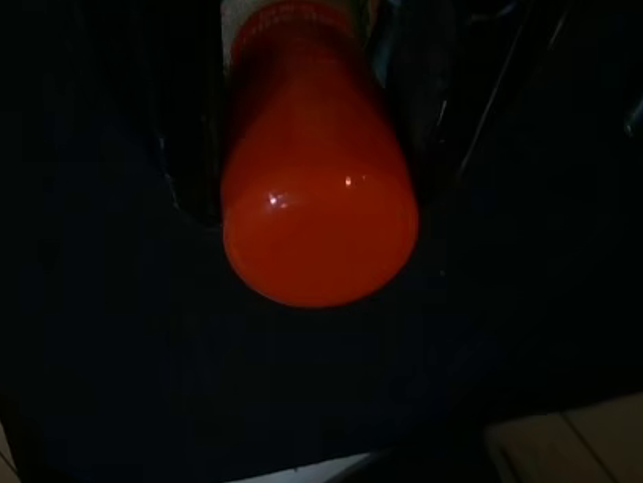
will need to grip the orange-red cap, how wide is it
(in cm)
Around 2 centimetres

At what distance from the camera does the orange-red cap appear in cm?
Around 7 centimetres

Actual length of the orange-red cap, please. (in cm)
Around 4 centimetres

